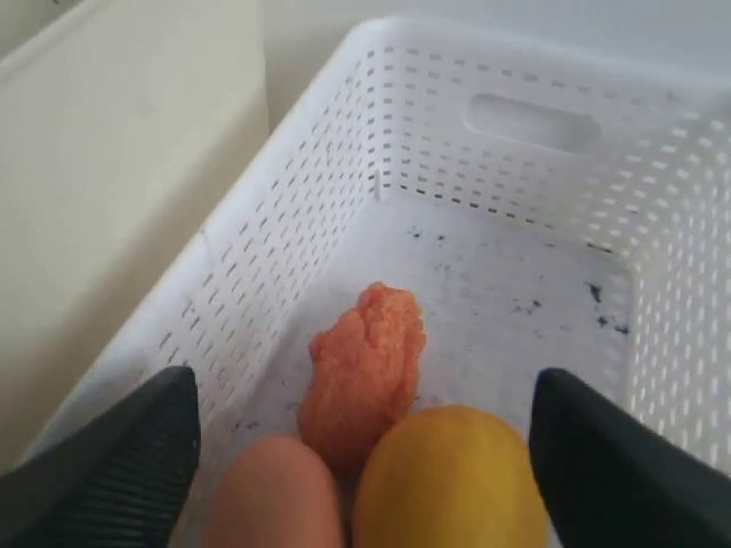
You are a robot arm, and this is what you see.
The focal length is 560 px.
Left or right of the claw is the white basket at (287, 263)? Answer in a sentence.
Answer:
The white basket at (287, 263) is positioned to the gripper's left.
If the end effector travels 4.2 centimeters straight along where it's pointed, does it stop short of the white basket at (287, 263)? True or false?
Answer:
True.
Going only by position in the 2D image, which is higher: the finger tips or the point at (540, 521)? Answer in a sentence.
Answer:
The finger tips are higher in the 2D image.
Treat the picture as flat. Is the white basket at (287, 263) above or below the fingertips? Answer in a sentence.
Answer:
The white basket at (287, 263) appears above the fingertips in the picture.
